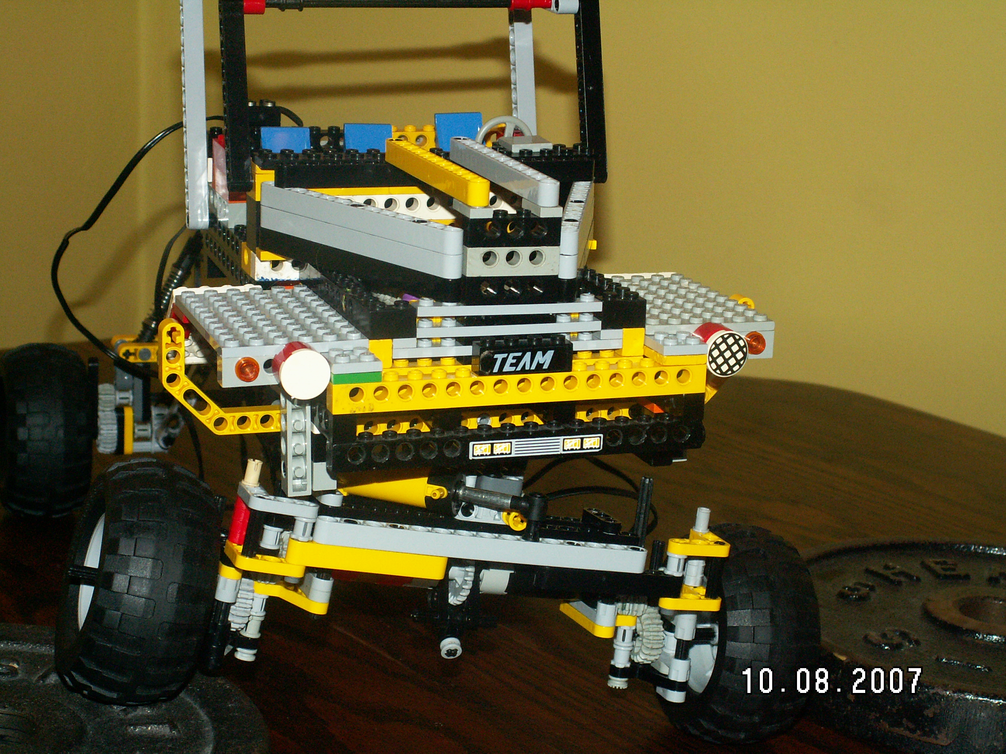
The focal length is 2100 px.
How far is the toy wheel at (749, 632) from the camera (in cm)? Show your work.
Opposite edges: (781, 537), (721, 743)
Actual span ≈ 7.9 cm
Span in pixels = √((781 - 721)² + (743 - 537)²) = 215 px
Distance from the camera = focal length × actual span / span in pixels = 2100 × 7.9 / 215 = 77.2 cm
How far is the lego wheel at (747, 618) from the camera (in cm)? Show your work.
Opposite edges: (779, 536), (719, 743)
Actual span ≈ 7.9 cm
Span in pixels = √((779 - 719)² + (743 - 536)²) = 216 px
Distance from the camera = focal length × actual span / span in pixels = 2100 × 7.9 / 216 = 76.8 cm
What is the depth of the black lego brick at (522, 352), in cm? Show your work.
Opposite edges: (472, 357), (573, 352)
Actual span ≈ 3.3 cm
Span in pixels = √((573 - 472)² + (357 - 352)²) = 101 px
Distance from the camera = focal length × actual span / span in pixels = 2100 × 3.3 / 101 = 68.6 cm
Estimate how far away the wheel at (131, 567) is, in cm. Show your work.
Opposite edges: (162, 461), (118, 704)
Actual span ≈ 8.1 cm
Span in pixels = √((162 - 118)² + (704 - 461)²) = 247 px
Distance from the camera = focal length × actual span / span in pixels = 2100 × 8.1 / 247 = 68.9 cm
